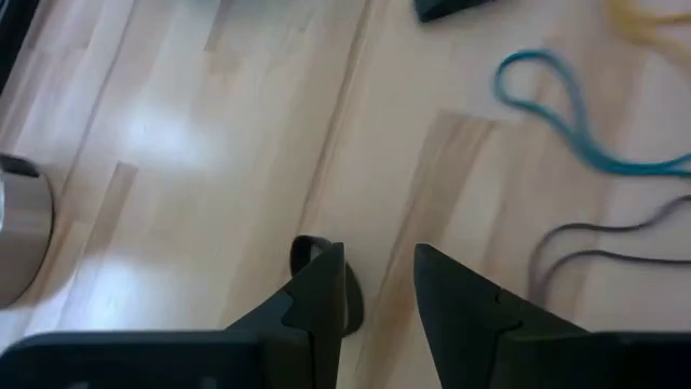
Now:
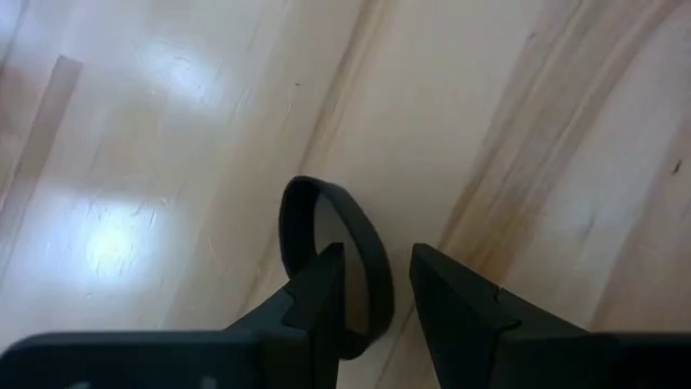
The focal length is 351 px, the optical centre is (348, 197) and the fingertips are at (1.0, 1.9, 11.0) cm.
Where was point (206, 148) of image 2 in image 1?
[233, 222]
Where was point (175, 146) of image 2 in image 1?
[210, 223]
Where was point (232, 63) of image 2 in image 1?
[249, 162]
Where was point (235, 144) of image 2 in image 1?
[254, 217]
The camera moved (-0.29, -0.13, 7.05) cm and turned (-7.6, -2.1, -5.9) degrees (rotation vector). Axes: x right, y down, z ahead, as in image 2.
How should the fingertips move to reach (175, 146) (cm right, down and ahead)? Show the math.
Match in image 1: (210, 223)
Lens distortion: small
Corrected for the turn = (210, 223) rotated by (7.6, 2.1, 5.9) degrees = (225, 163)
Disparity in x = 225 - 175 = 50 px
Pixels from centre = 225 - 348 = -123 px
Depth = (focal length × move right - pixels from centre × move ahead) / disparity = (351 × (-0.29) - (-123) × 7.05) / 50 = (-101.79 - (-867.15)) / 50 = 765.36 / 50 = 15.3 cm
Right of the camera = (x - centre x) × depth / focal length = (175 - 348) × 15.3 / 351 = -7.5 cm
Down from the camera = (y - centre y) × depth / focal length = (146 - 197) × 15.3 / 351 = -2.2 cm
From the fingertips = (right, down, depth) - fingertips = (-7.5, -2.2, 15.3) - (1.0, 1.9, 11.0) = (-8.5, -4.1, 4.3) cm
Between the fingers? no
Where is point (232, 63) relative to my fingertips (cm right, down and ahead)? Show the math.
Match in image 1: (249, 162)
Lens distortion: small
Corrected for the turn = (249, 162) rotated by (7.6, 2.1, 5.9) degrees = (267, 105)
Disparity in y = 105 - 63 = 42 px
Pixels from centre = 105 - 197 = -92 px
Depth = (focal length × move down - pixels from centre × move ahead) / disparity = (351 × (-0.13) - (-92) × 7.05) / 42 = (-45.63 - (-648.6)) / 42 = 602.97 / 42 = 14.4 cm
Right of the camera = (x - centre x) × depth / focal length = (232 - 348) × 14.4 / 351 = -4.8 cm
Down from the camera = (y - centre y) × depth / focal length = (63 - 197) × 14.4 / 351 = -5.5 cm
From the fingertips = (right, down, depth) - fingertips = (-4.8, -5.5, 14.4) - (1.0, 1.9, 11.0) = (-5.8, -7.4, 3.4) cm
Between the fingers? no
